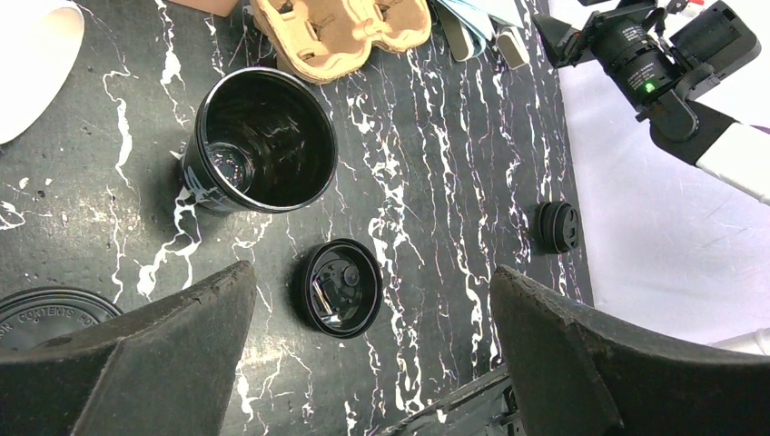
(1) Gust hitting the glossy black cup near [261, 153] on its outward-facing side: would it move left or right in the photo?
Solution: right
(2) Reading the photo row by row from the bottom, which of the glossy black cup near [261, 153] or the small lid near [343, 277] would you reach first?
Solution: the small lid
